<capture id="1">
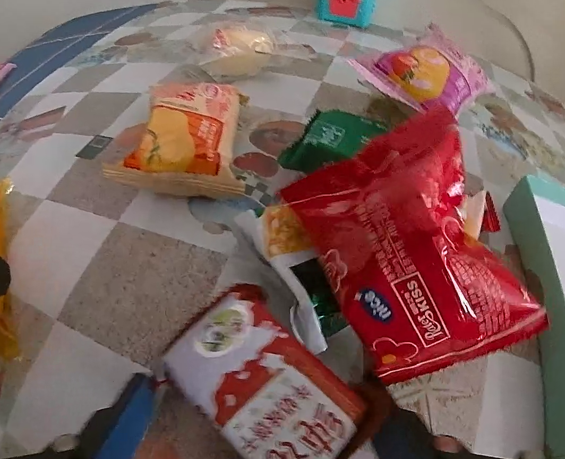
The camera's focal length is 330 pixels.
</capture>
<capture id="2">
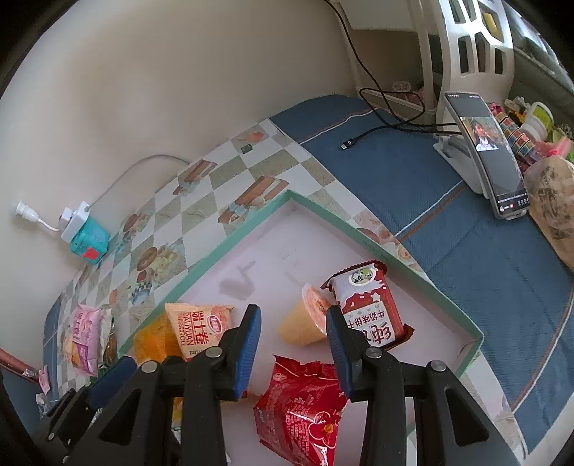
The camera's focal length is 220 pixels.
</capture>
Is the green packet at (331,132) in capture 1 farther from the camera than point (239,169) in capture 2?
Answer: No
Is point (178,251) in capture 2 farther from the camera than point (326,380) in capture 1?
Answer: Yes
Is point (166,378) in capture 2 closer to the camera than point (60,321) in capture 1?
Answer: Yes
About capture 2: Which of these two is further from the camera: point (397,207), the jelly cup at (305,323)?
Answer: Point (397,207)
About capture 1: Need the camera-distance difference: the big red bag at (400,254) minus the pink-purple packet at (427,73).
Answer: About -5.4 centimetres
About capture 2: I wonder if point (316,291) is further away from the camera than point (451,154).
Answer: No
